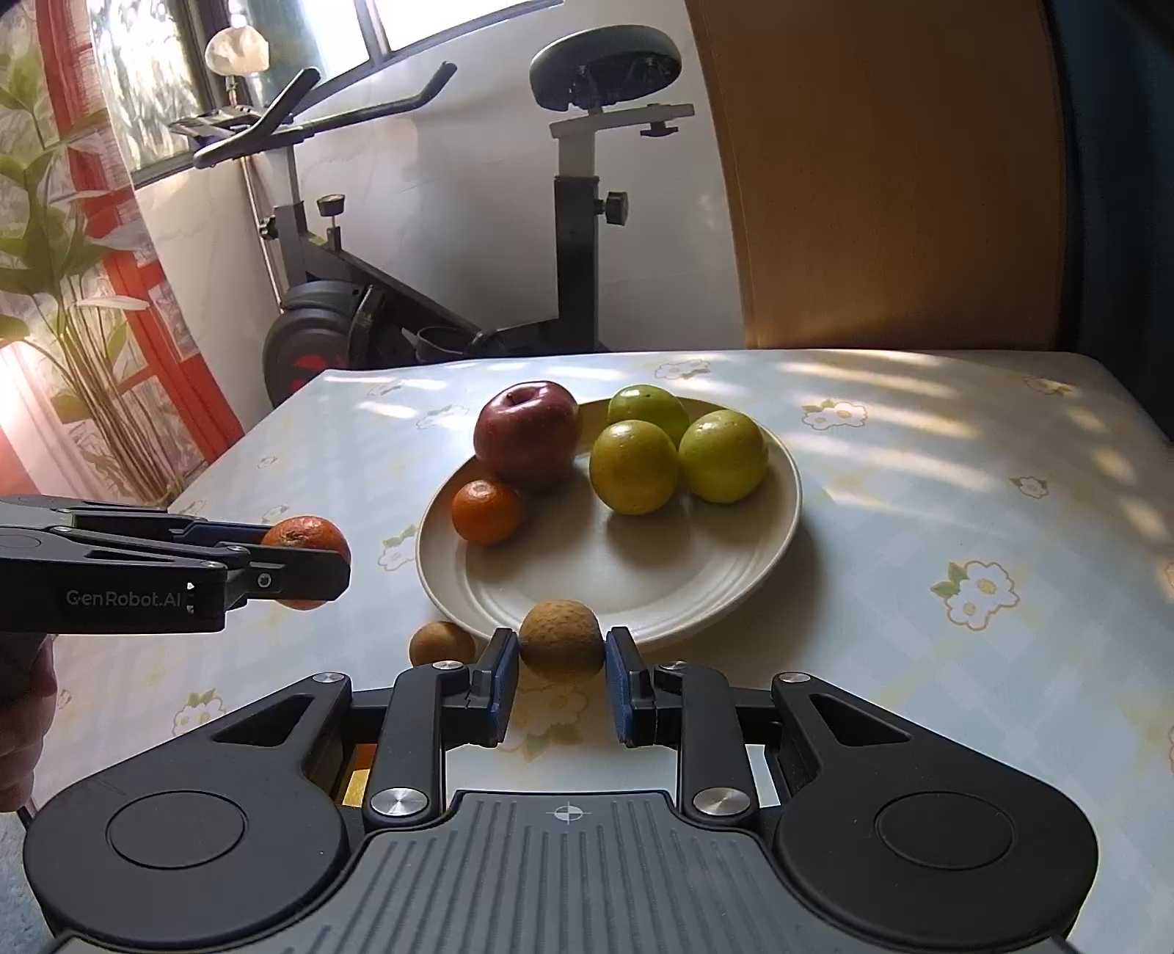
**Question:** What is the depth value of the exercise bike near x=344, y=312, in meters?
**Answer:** 0.952

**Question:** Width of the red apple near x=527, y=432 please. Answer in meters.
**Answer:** 0.057

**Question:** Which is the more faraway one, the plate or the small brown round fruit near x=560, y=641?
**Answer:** plate

